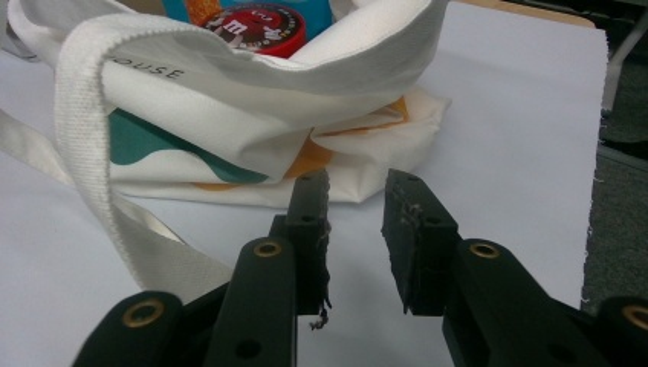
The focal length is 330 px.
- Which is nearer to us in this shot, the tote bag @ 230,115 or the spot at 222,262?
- The tote bag @ 230,115 is closer to the camera.
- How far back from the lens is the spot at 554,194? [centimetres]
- The depth is 20.5 centimetres.
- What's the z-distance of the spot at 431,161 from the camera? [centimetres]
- Depth: 22.2 centimetres.
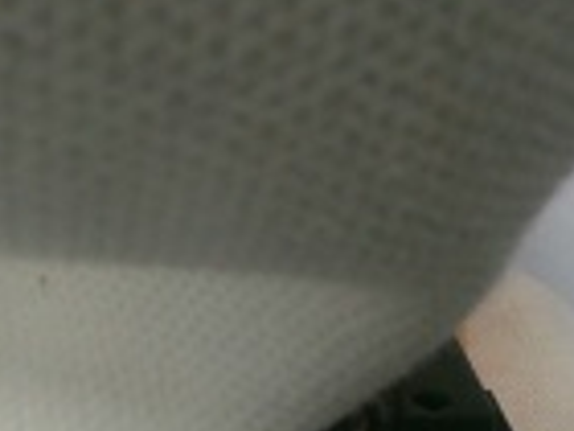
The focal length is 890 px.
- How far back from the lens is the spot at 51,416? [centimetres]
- The depth is 7.9 centimetres.
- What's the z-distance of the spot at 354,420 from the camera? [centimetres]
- Depth: 8.5 centimetres.
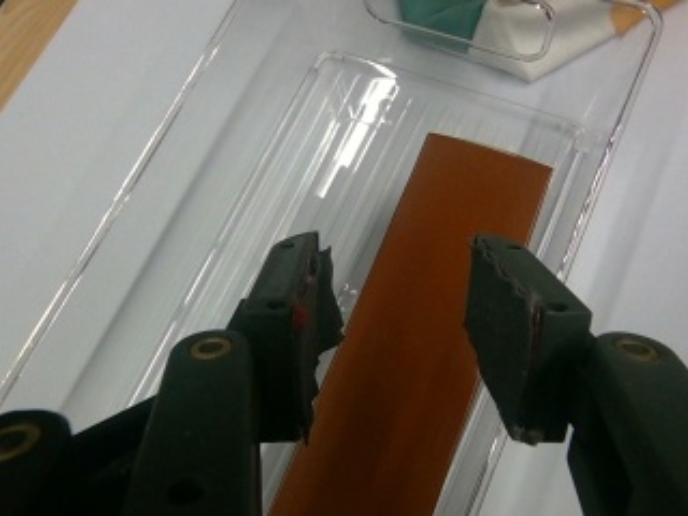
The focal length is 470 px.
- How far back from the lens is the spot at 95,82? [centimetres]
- The depth is 29.6 centimetres.
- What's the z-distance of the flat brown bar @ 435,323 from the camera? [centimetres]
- Depth: 15.8 centimetres.
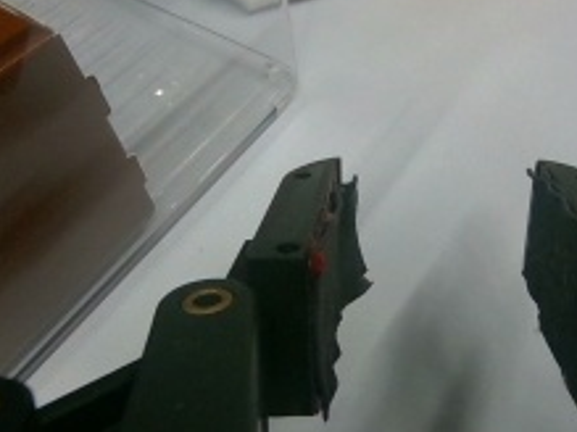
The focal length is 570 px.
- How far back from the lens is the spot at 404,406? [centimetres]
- The depth is 11.7 centimetres.
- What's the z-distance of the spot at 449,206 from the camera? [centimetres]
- Depth: 14.1 centimetres.
